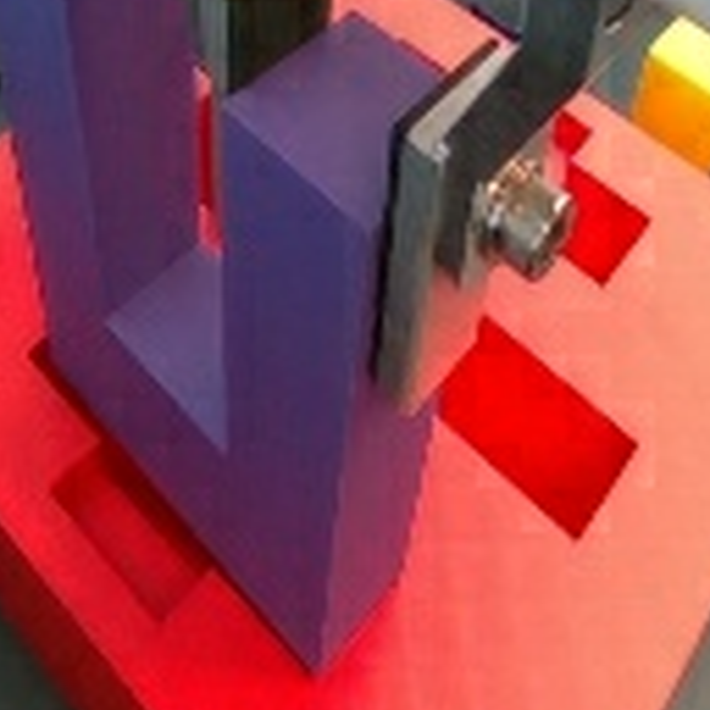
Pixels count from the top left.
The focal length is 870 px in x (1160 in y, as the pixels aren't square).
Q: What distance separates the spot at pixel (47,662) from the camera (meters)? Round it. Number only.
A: 0.23
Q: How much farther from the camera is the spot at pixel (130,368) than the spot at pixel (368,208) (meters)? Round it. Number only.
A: 0.07
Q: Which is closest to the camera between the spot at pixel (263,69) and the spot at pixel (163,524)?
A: spot at pixel (263,69)
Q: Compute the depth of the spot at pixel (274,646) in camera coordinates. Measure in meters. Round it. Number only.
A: 0.20
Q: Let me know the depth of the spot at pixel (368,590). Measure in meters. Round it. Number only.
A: 0.19
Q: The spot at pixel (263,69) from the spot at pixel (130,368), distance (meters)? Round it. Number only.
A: 0.08
